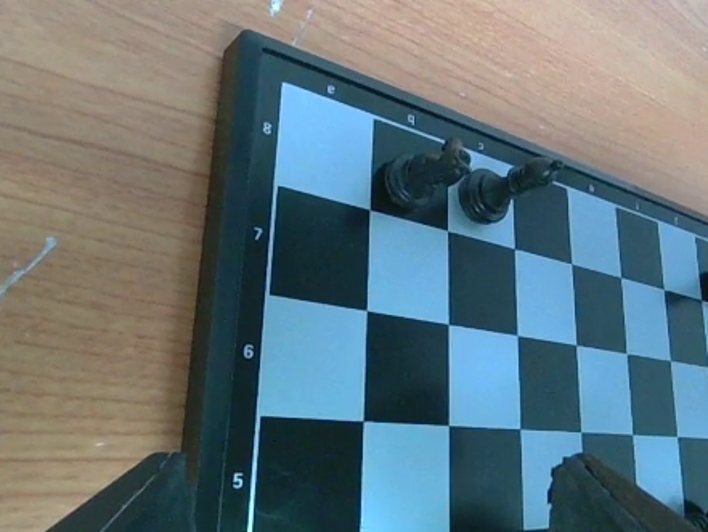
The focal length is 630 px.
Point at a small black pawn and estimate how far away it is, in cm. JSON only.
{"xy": [485, 192], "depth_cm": 21.1}
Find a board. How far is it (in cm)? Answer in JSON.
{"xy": [398, 368], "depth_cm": 18.7}
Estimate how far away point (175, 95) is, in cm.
18.3
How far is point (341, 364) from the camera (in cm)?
17.7
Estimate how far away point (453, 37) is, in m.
0.258
